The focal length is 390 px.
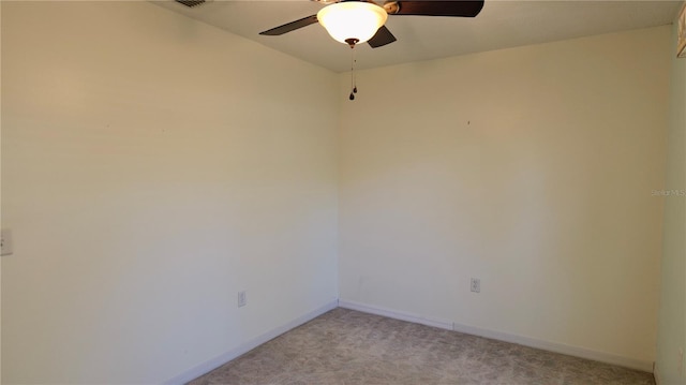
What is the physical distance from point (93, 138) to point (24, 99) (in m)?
0.35

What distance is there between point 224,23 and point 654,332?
3743 millimetres

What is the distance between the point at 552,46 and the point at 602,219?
1386mm

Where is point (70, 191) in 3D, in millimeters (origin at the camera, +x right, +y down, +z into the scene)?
(-1430, -6, 2021)

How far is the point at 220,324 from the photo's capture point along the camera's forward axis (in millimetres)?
2873

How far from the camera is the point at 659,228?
107 inches

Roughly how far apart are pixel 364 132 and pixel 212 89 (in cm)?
167

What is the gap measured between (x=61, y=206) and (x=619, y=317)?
372 cm

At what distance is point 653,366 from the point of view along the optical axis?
2.75 meters

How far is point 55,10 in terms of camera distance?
1925 mm

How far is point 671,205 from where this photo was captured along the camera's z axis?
241 centimetres

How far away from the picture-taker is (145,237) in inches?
93.2

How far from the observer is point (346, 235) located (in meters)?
4.11

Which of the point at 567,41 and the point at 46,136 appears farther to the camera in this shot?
the point at 567,41

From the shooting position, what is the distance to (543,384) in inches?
103

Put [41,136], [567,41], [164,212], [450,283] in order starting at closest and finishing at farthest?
[41,136]
[164,212]
[567,41]
[450,283]

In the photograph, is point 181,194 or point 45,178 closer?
point 45,178

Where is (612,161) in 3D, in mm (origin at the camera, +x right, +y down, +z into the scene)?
(1999, -231, 2859)

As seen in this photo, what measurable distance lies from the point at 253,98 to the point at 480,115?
6.33 feet

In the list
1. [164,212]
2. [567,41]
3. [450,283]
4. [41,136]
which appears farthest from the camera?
[450,283]

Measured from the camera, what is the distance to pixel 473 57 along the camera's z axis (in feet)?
11.0

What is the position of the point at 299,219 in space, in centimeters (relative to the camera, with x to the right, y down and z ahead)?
(-41, 25, 361)

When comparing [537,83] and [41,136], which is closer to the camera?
[41,136]
